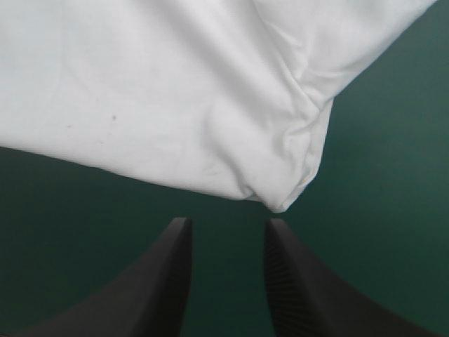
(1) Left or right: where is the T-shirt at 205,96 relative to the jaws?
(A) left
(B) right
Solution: (A) left
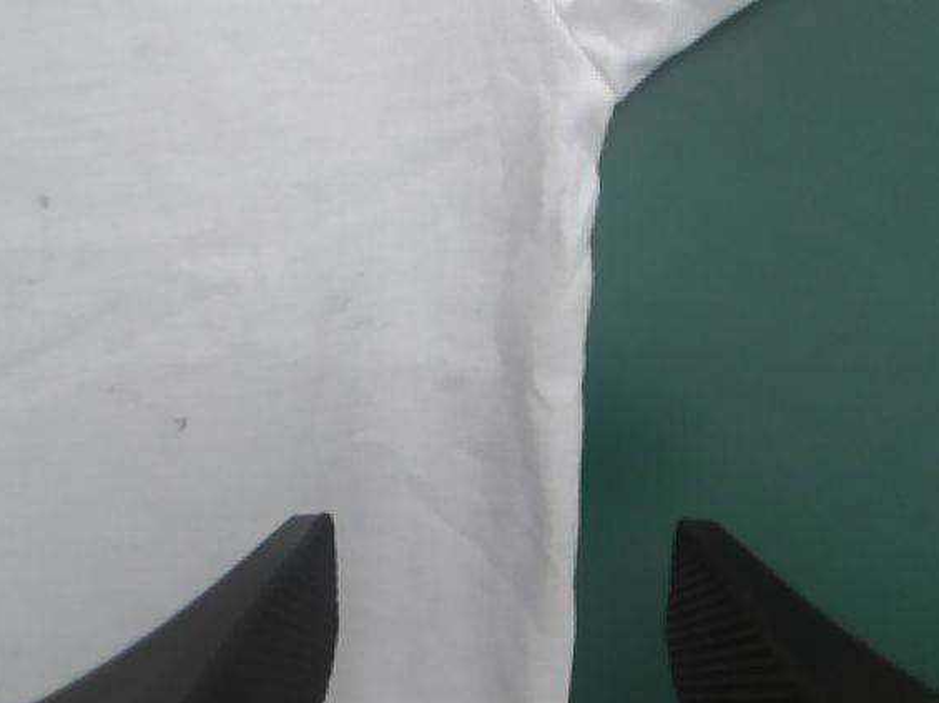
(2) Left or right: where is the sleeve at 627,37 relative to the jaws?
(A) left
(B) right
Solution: (B) right
